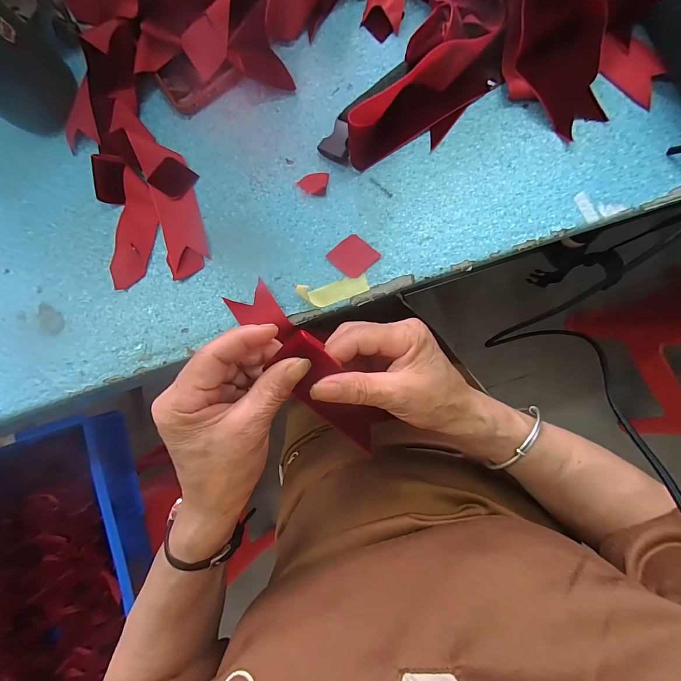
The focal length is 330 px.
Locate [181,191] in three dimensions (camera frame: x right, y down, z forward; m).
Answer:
(-0.153, -0.143, 0.313)

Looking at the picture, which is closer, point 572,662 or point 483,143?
point 572,662

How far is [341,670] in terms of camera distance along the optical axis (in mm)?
165

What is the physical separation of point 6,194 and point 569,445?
1.882 ft

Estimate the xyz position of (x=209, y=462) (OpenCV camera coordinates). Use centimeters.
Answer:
(-7.5, 7.0, 18.7)

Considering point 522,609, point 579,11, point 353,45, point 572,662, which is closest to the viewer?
point 572,662

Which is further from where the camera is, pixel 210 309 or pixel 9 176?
pixel 9 176

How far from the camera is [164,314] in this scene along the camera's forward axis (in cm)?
31.0

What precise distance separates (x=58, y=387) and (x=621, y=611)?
44.6 cm

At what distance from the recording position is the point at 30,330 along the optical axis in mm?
325

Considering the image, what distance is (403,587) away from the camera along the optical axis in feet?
0.626

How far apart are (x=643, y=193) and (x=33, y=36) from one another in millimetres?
553

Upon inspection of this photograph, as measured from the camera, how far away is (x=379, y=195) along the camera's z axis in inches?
11.60

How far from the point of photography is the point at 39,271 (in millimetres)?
329

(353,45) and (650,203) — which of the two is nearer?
(650,203)

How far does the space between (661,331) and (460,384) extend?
0.765 m

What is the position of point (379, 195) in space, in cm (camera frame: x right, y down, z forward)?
(3.5, -13.0, 29.4)

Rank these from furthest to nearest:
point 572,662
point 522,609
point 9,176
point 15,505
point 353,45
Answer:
point 15,505
point 9,176
point 353,45
point 522,609
point 572,662

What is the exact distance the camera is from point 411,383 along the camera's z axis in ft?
0.703

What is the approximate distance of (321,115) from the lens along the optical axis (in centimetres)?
30.5

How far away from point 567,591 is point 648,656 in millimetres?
32

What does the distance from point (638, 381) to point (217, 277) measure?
933mm

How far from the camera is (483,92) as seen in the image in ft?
0.953
